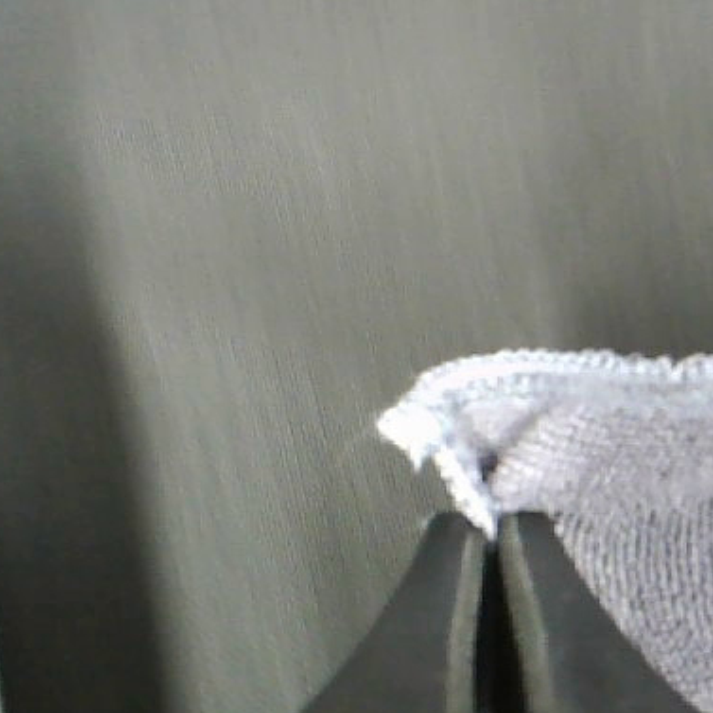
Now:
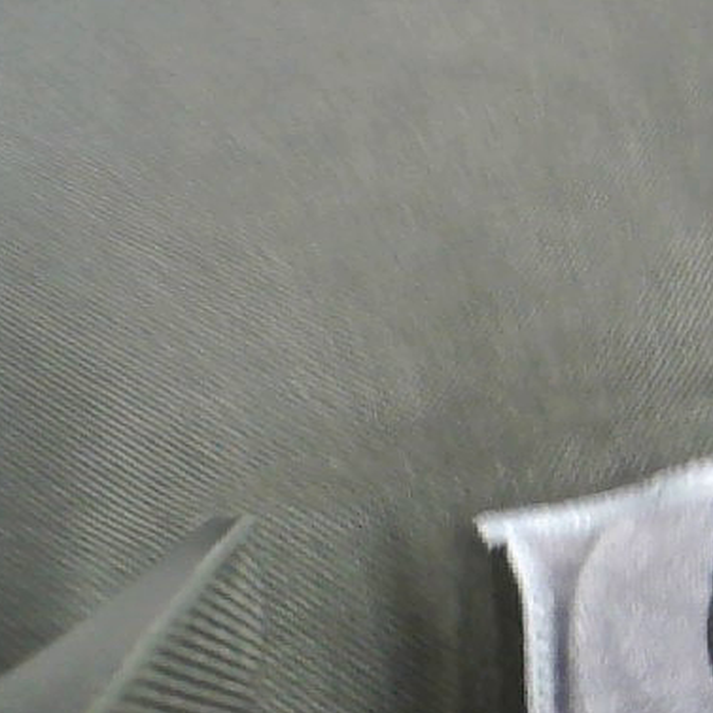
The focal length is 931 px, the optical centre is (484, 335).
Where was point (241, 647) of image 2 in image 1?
on the gripper
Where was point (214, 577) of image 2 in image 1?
on the gripper
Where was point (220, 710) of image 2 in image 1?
on the gripper
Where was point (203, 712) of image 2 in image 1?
on the gripper
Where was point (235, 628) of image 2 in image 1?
on the gripper
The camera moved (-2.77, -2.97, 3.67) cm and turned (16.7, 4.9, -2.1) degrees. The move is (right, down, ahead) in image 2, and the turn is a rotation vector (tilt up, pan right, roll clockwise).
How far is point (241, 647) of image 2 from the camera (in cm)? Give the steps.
Same point in image 1: it moves with the camera, so can't triangulate
Depth ≈ 11.0 cm
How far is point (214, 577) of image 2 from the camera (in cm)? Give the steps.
Same point in image 1: it moves with the camera, so can't triangulate
Depth ≈ 10.0 cm
